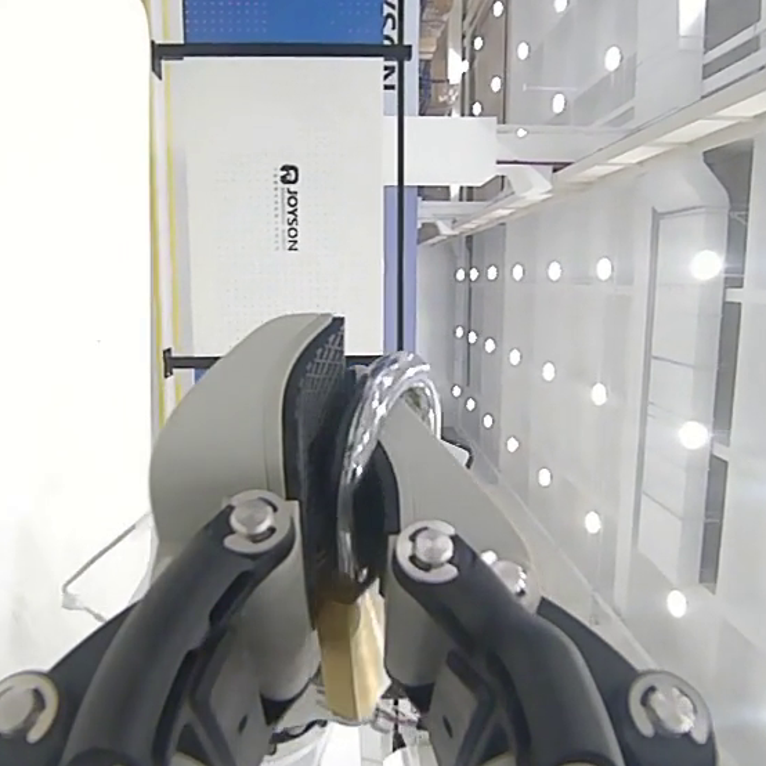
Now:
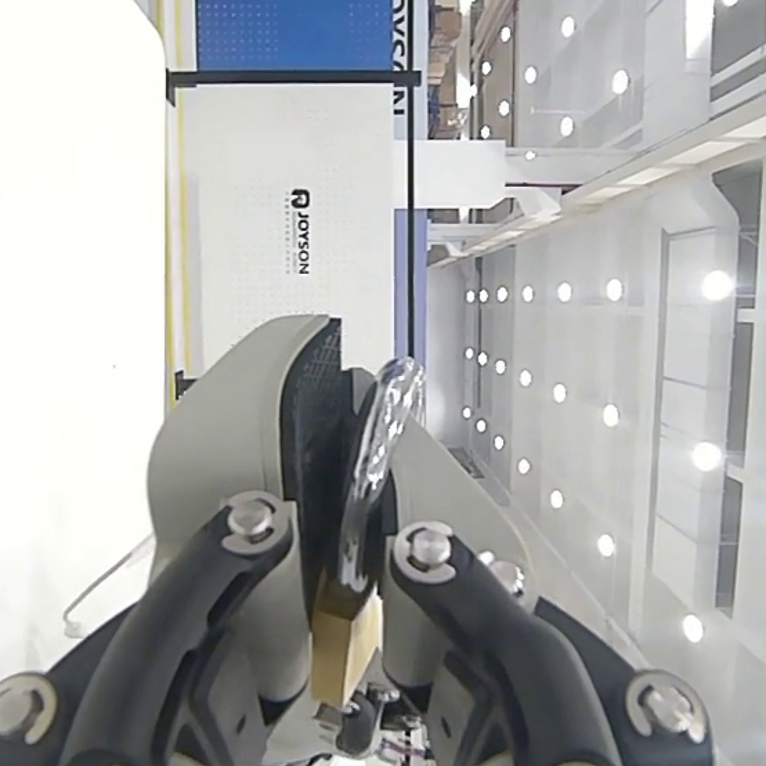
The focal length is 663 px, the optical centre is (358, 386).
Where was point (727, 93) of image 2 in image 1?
[720, 71]
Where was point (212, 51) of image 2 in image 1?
[199, 23]
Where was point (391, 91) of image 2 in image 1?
[382, 66]
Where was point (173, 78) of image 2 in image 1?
[159, 50]
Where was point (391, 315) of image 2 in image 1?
[381, 293]
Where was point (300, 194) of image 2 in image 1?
[289, 170]
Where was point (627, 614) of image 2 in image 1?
[612, 589]
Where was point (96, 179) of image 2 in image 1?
[79, 150]
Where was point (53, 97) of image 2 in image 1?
[34, 66]
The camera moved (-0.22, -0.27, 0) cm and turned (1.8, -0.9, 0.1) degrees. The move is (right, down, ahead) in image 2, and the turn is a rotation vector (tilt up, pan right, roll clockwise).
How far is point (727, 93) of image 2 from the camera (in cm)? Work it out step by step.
Match in image 1: (720, 71)
Lens distortion: too large to triangulate
Depth by eye ≈ 444.8 cm
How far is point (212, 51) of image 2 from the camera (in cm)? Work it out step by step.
Match in image 1: (199, 23)
Lens distortion: small
With the camera's turn undone = (199, 23) rotated by (-1.8, 0.9, -0.1) degrees = (212, 51)
Disparity in x = 212 - 212 = 0 px, too small to triangulate
Depth by eye ≈ 300.2 cm
